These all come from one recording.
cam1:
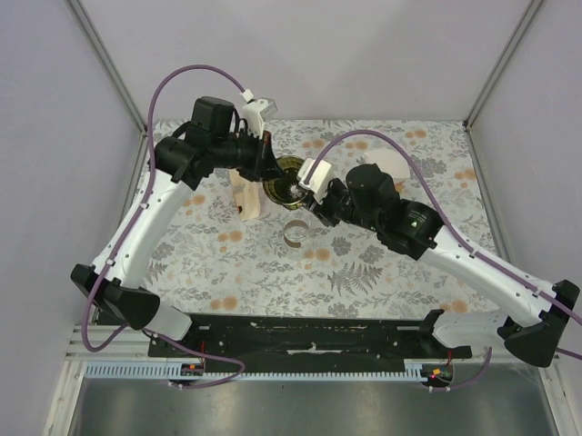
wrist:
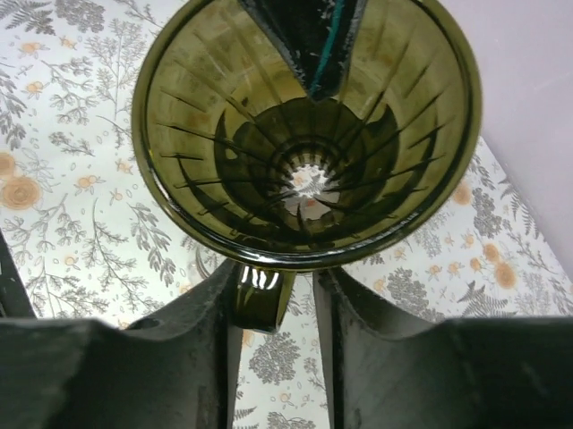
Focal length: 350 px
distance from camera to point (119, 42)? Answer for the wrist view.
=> About 47.5 centimetres from the camera.
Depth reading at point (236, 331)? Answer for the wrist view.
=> Roughly 12.0 centimetres.
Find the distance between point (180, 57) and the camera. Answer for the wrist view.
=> Point (180, 57) sits about 12.3 centimetres away.
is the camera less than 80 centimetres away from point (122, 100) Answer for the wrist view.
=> yes
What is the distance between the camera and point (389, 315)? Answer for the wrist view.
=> 8.0 centimetres from the camera.
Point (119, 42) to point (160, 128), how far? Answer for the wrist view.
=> Estimated: 45.2 centimetres.
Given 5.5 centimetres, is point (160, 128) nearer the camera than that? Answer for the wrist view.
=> no
